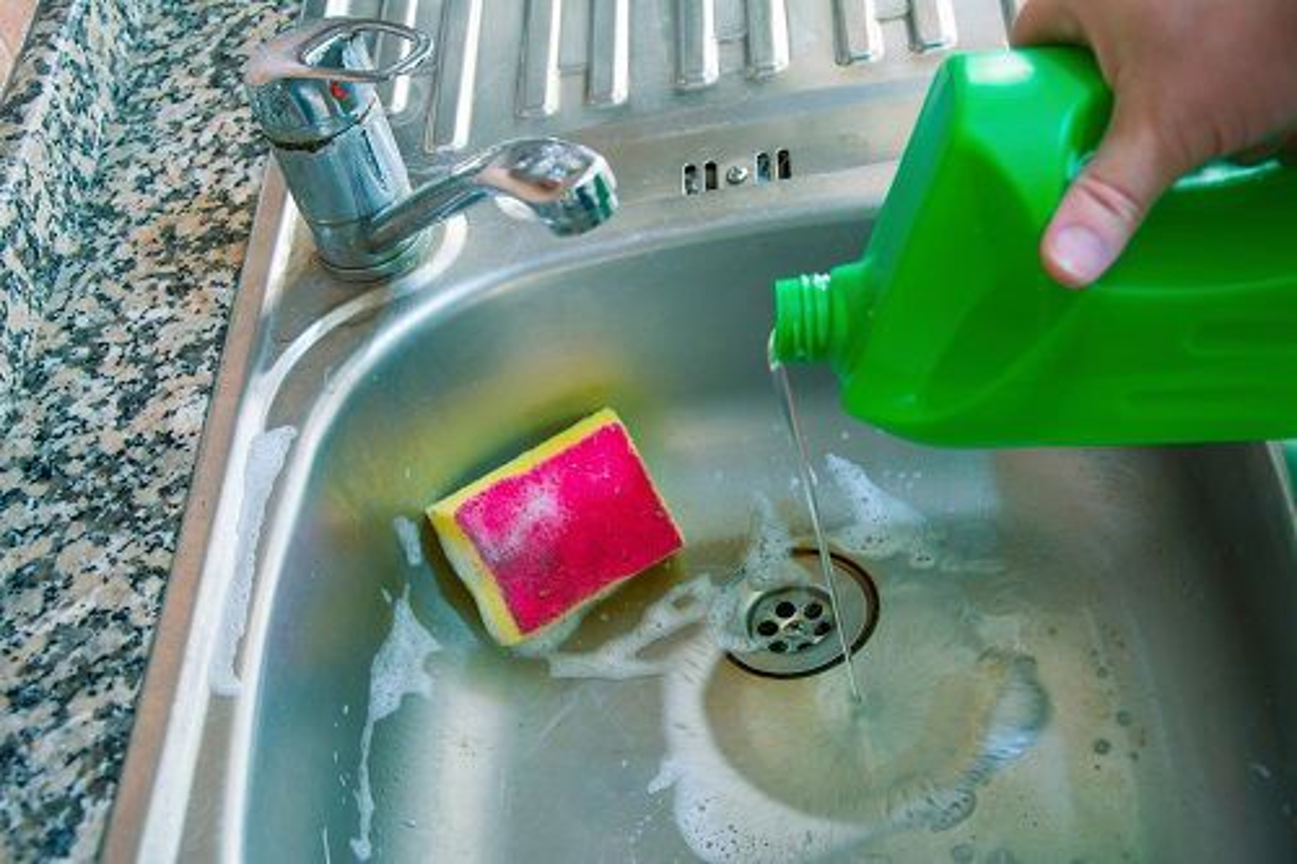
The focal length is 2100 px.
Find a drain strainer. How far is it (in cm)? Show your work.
Position in the image: (808, 618)
Opposite edges: (737, 662), (870, 579)
Size in the image = √((870 − 737)² + (662 − 579)²) = 157 px
Actual size ≈ 7.5 cm
Distance from the camera = focal length × actual size / size in the image = 2100 × 7.5 / 157 = 100.3 cm
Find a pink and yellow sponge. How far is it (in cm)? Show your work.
Position in the image: (556, 528)
Opposite edges: (468, 585), (647, 470)
Size in the image = √((647 − 468)² + (585 − 470)²) = 213 px
Actual size ≈ 9.9 cm
Distance from the camera = focal length × actual size / size in the image = 2100 × 9.9 / 213 = 97.6 cm
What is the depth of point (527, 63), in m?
1.070
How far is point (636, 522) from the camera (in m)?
0.998
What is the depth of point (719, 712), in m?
0.978
